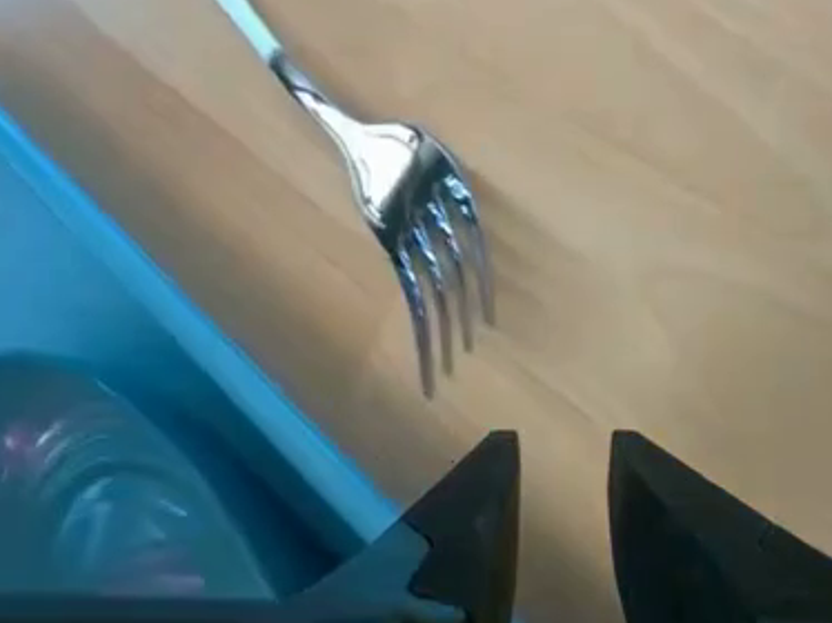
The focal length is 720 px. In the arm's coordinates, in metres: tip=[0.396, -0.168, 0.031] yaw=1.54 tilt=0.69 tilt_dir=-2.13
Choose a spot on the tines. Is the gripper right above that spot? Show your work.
Tines: at (443, 283)
Where the gripper would land: (638, 439)
Gap right in the image ≈ -0.042 m
Gap up in the image ≈ 0.030 m
Image right, in the arm's axes = (cos(yaw), sin(yaw)) = (cos(1.54), sin(1.54)) = (0.031, 1.000)
Image up, in the arm's axes = (-sin(yaw), cos(yaw)) = (-1.000, 0.031)
Move = gap right * image right + gap up * image up = -0.042 * (0.031, 1.000) + 0.030 * (-1.000, 0.031) = (-0.031, -0.041) m
Target = tip + move = (0.396, -0.168) + (-0.031, -0.041) = (0.365, -0.209) m
Length of the move = sqrt((-0.031)^2 + (-0.041)^2) = 0.051 m
Lined up (within 0.02 m)? 0.051 >= 0.02, so no
